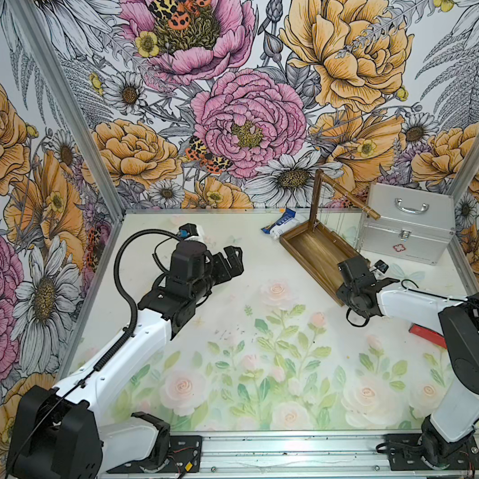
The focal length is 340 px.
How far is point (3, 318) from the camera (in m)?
0.731
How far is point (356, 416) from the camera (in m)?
0.807
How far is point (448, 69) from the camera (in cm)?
90.2
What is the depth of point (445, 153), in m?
1.108
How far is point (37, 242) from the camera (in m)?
0.845
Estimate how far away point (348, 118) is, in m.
1.008
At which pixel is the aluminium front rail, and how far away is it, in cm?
(283, 455), 76.9 cm
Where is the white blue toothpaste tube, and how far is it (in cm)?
(283, 223), 115.8 cm
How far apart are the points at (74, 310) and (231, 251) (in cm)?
58.4
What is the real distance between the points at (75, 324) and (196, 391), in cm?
44.1
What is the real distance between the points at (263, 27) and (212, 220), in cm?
64.1
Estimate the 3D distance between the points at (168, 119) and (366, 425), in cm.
96.6
